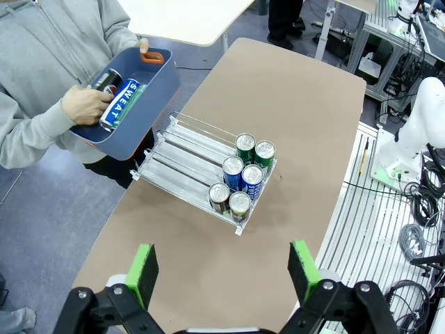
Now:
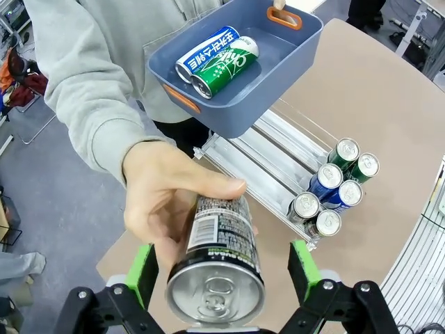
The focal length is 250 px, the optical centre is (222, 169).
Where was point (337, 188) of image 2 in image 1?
[240, 173]
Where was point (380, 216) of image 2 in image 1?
[301, 192]
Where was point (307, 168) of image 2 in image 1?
hidden
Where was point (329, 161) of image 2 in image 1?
[237, 156]
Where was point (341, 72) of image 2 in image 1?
[245, 82]
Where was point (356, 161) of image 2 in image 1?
[253, 149]
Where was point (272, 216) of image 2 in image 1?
[202, 212]
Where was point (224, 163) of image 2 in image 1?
[156, 179]
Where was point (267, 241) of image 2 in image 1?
[203, 234]
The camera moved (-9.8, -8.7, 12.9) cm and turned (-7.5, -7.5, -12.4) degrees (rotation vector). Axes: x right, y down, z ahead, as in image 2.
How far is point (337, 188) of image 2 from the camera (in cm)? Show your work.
In image 1: (240, 173)
Lens distortion: too large to triangulate
Depth ≈ 45.7 cm
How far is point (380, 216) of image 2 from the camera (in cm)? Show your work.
In image 1: (301, 192)
Lens distortion: too large to triangulate
Depth ≈ 55.2 cm
